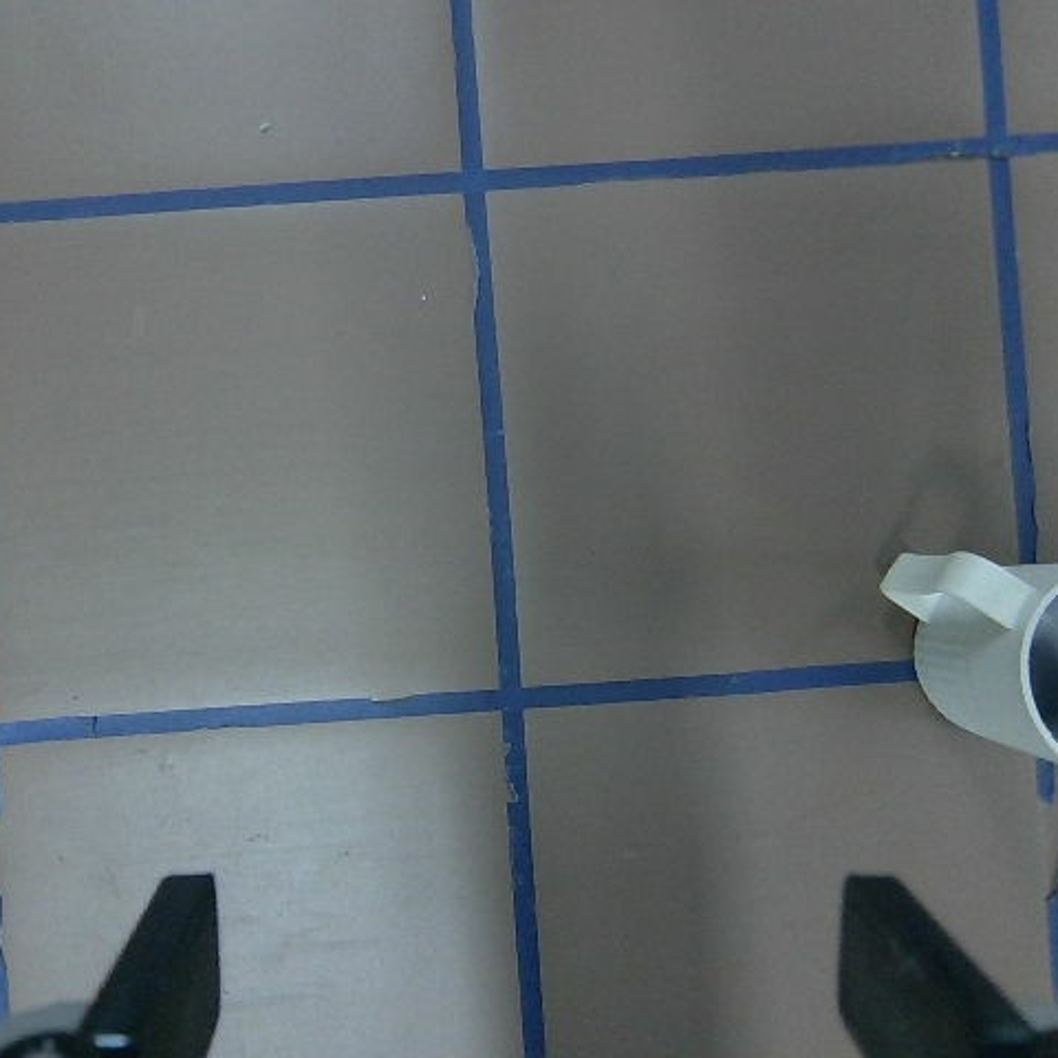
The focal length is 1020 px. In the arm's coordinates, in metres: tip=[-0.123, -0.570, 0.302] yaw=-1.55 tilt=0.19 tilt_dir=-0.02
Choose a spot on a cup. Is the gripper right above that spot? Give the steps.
Cup: pixel (1026, 649)
Spot straight below the gripper: (472, 711)
Gap right in the image ~ 0.200 m
Gap up in the image ~ 0.026 m
Image right, in the arm's axes = (cos(yaw), sin(yaw)) = (cos(-1.55), sin(-1.55)) = (0.021, -1.000)
Image up, in the arm's axes = (-sin(yaw), cos(yaw)) = (1.000, 0.021)
Move = gap right * image right + gap up * image up = 0.200 * (0.021, -1.000) + 0.026 * (1.000, 0.021) = (0.030, -0.199) m
New position = tip + move = (-0.123, -0.570) + (0.030, -0.199) = (-0.093, -0.769) m
Distance to move = sqrt(0.030**2 + (-0.199)**2) = 0.201 m
Lined up (within 0.02 m)? 0.201 >= 0.02, so no
